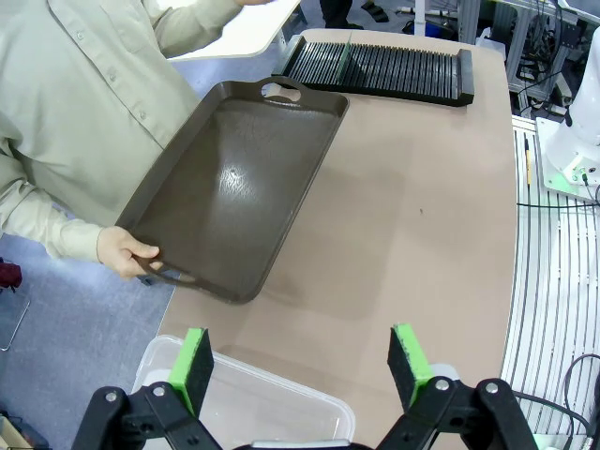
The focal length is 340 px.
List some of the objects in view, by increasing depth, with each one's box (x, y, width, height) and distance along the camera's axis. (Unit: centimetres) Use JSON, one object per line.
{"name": "clear plastic container", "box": [133, 336, 222, 114], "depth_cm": 50.5}
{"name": "black slotted rack", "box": [273, 36, 201, 71], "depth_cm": 68.9}

